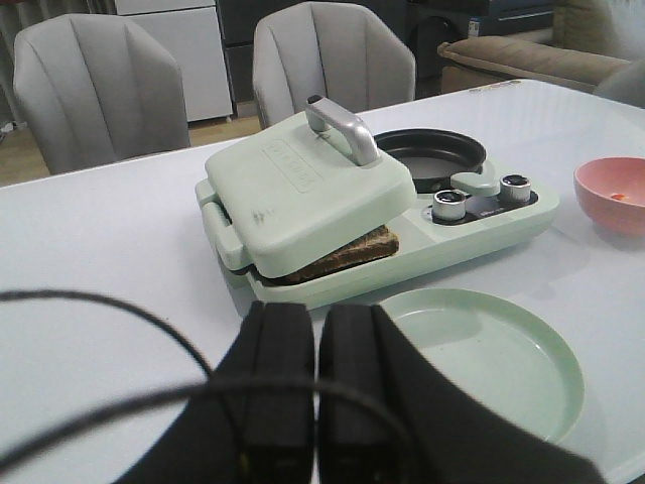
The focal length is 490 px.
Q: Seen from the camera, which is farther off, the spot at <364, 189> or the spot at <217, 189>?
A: The spot at <217, 189> is further away.
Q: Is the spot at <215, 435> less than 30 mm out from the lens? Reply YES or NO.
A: NO
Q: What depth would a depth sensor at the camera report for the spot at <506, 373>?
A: Approximately 402 mm.
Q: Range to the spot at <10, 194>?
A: 787 mm, roughly.
